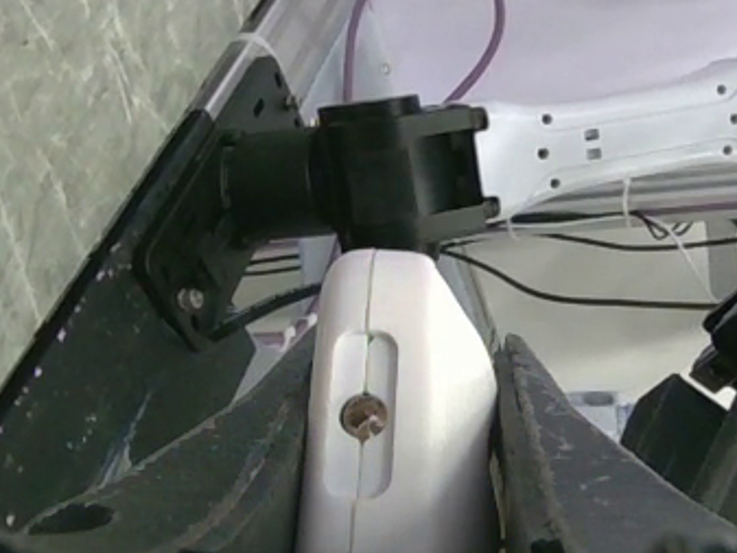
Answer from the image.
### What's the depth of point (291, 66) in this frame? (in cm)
64.3 cm or so.

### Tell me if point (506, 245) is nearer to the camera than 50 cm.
nope

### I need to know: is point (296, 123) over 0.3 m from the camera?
yep

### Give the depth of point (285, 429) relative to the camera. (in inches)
Approximately 4.2 in.

